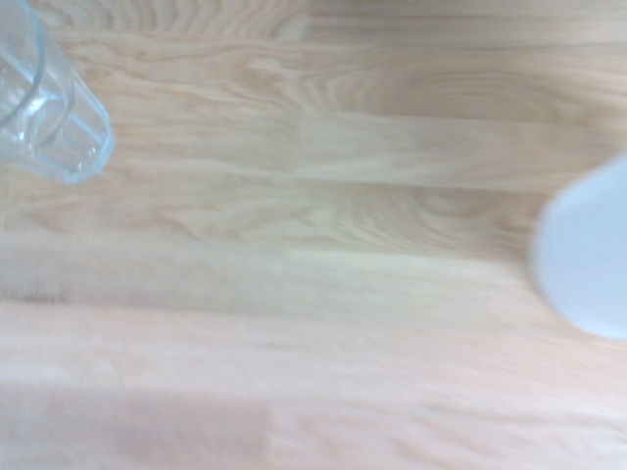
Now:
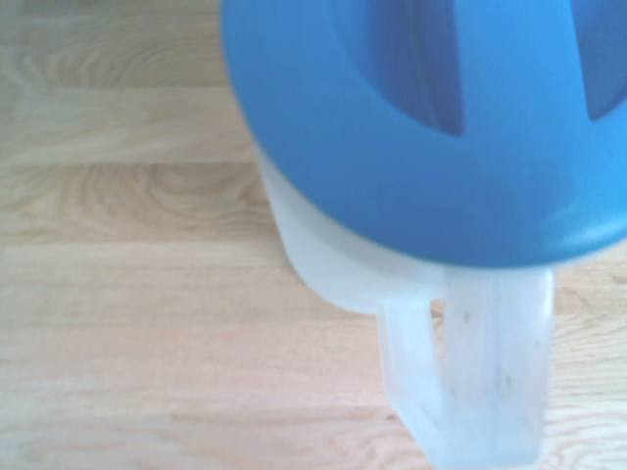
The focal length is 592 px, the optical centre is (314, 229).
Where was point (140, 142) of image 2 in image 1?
[405, 165]
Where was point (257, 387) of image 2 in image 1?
[499, 389]
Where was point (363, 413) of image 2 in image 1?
[589, 420]
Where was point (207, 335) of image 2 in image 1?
[457, 340]
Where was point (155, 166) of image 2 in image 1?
[417, 188]
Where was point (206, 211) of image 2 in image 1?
[460, 232]
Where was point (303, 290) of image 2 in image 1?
[542, 309]
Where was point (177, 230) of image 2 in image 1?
[434, 246]
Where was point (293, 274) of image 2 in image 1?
[534, 295]
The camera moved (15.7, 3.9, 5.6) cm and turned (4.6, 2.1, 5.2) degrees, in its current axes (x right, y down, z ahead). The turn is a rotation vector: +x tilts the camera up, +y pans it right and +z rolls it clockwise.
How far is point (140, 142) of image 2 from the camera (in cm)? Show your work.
Same point in image 1: (405, 165)
Lens distortion: small
Without the rotation = (405, 165) rotated by (-4.6, -2.1, -5.2) degrees = (378, 206)
Parallax in x = 378 - 140 = 238 px
Pixels from centre = 378 - 314 = 64 px
Depth = (focal length * move right - pixels from centre * move ahead) / parallax = (592 * 15.7 - 64 * 5.6) / 238 = (9294.4 - 358.4) / 238 = 8936 / 238 = 37.5 cm
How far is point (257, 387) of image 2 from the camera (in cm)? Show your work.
Same point in image 1: (499, 389)
Lens distortion: small
Without the rotation = (499, 389) rotated by (-4.6, -2.1, -5.2) degrees = (496, 422)
Parallax in x = 496 - 257 = 239 px
Pixels from centre = 496 - 314 = 182 px
Depth = (focal length * move right - pixels from centre * move ahead) / parallax = (592 * 15.7 - 182 * 5.6) / 239 = (9294.4 - 1019.2) / 239 = 8275.2 / 239 = 34.6 cm
